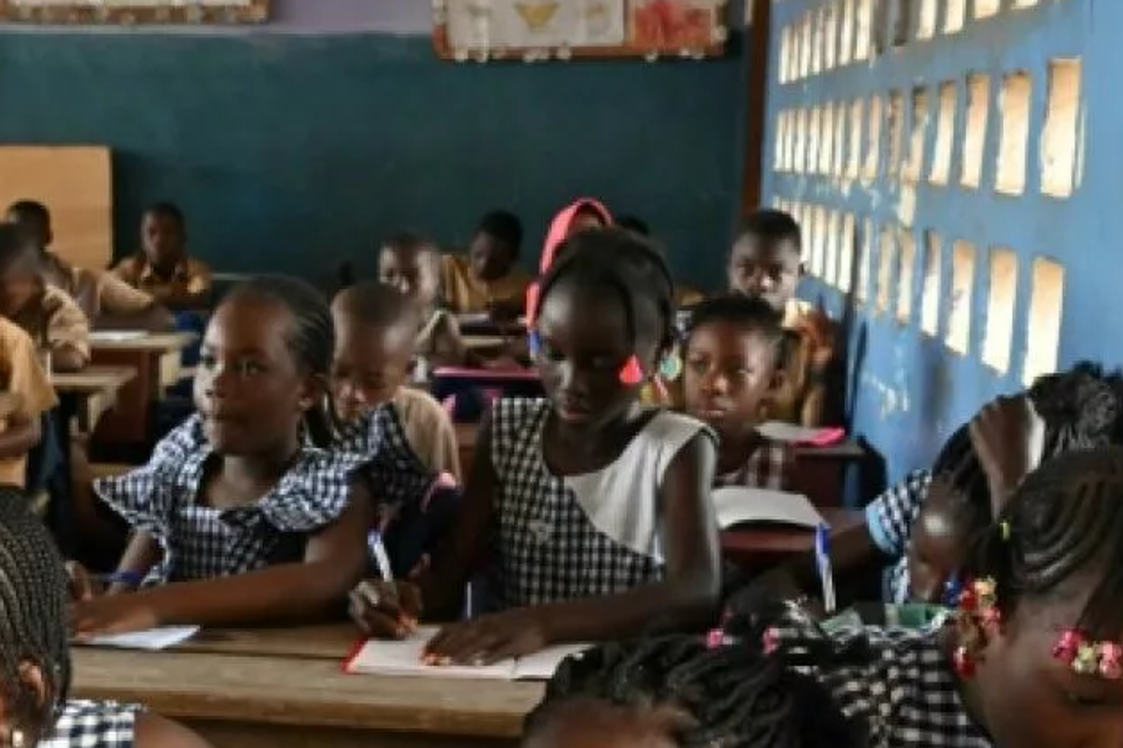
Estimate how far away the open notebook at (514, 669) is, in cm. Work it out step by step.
Opposite edges: (356, 648), (573, 655)
Real size ≈ 23.4 cm
Size in pixels = √((573 − 356)² + (655 − 648)²) = 217 px
Focal length ≈ 1860 px
Depth = focal length × real size ÷ size in pixels = 1860 × 23.4 ÷ 217 = 200.6 cm
